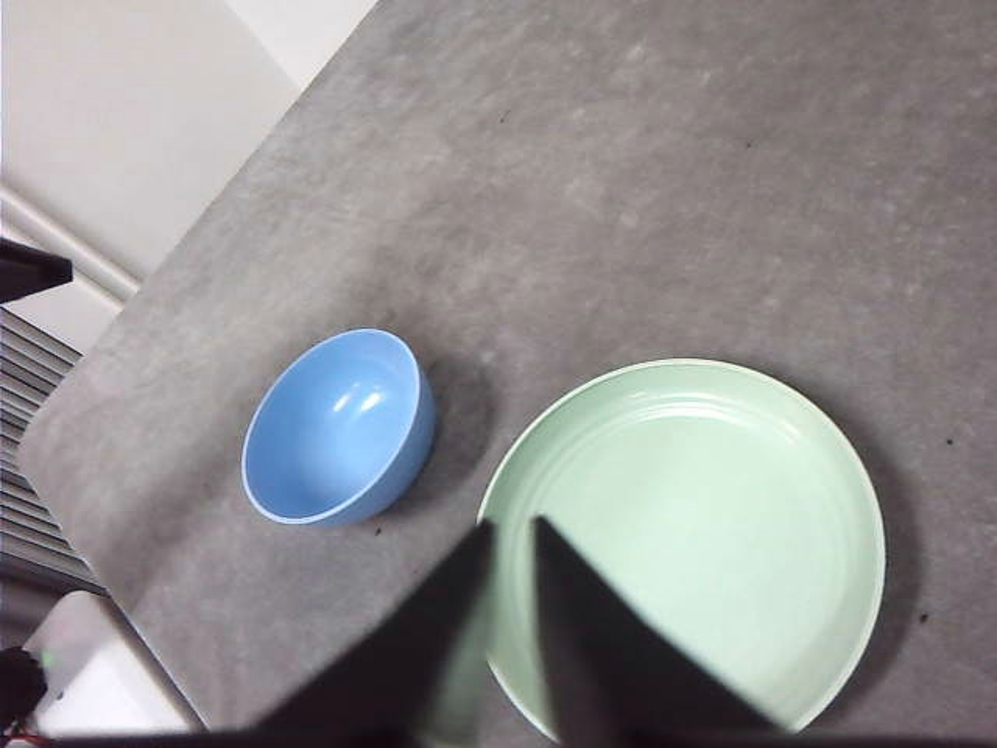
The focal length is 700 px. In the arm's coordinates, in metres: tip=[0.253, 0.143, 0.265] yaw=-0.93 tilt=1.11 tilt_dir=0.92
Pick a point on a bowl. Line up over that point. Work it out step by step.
Bowl: at (335, 427)
Spot straight below the gripper: below the image
Offset right in the image ≈ -0.253 m
Offset up in the image ≈ 0.225 m
Image right, in the arm's axes = (cos(yaw), sin(yaw)) = (cos(-0.93), sin(-0.93)) = (0.598, -0.802)
Image up, in the arm's axes = (-sin(yaw), cos(yaw)) = (0.802, 0.598)
Move = offset right · image right + offset up · image up = -0.253 · (0.598, -0.802) + 0.225 · (0.802, 0.598) = (0.029, 0.337) m
Target = tip + move = (0.253, 0.143) + (0.029, 0.337) = (0.282, 0.480) m
Length of the move = √(0.029² + 0.337²) = 0.338 m
Lined up already (within 0.02 m)? 0.338 ≥ 0.02, so no
